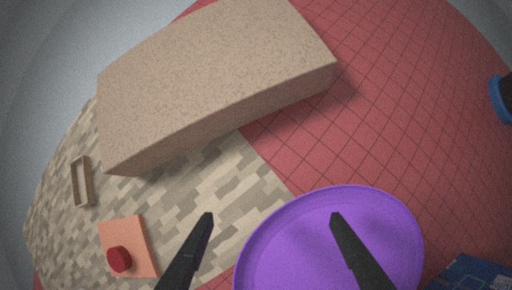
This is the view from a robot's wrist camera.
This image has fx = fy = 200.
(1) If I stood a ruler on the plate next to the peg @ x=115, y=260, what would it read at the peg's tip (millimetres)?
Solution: 15 millimetres
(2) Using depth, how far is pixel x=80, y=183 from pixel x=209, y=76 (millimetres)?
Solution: 259 millimetres
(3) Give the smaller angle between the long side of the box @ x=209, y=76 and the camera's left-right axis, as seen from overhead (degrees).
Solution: 23 degrees
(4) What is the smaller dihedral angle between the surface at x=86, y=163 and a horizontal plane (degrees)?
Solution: 89 degrees
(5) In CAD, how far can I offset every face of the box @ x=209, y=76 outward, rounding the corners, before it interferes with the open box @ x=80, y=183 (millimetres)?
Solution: 85 millimetres
